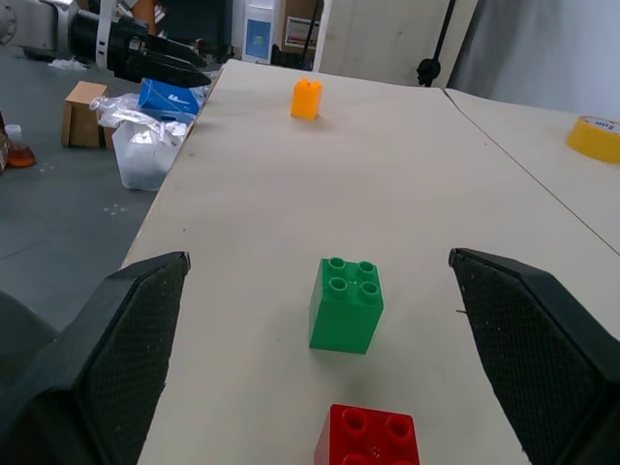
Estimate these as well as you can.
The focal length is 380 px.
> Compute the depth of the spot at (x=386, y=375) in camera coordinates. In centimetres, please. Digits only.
20
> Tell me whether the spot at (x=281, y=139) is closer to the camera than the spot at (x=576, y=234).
No.
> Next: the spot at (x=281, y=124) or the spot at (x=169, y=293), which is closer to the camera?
spot at (x=169, y=293)
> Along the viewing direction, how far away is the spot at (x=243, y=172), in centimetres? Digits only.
34
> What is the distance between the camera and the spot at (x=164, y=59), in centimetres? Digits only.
40
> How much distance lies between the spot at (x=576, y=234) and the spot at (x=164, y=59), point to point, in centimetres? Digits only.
44
